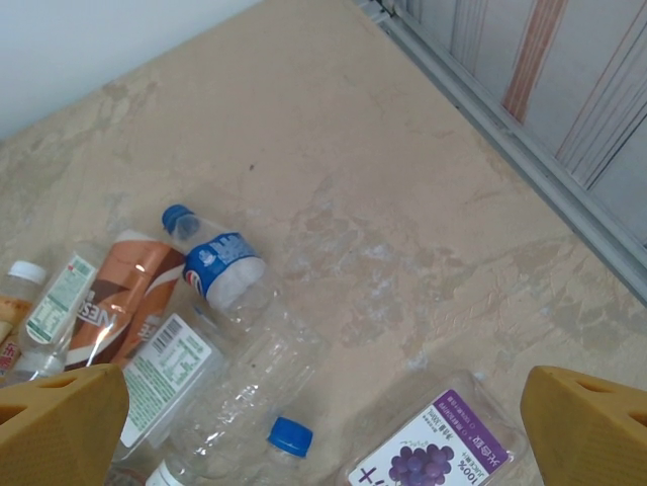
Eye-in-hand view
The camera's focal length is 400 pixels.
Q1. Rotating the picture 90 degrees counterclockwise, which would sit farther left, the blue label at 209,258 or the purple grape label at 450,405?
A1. the blue label

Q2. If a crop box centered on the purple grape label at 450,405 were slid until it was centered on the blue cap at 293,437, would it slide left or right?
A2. left

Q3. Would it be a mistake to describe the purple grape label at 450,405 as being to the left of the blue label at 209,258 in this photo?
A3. yes

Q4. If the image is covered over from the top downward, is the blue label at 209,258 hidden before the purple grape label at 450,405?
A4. yes

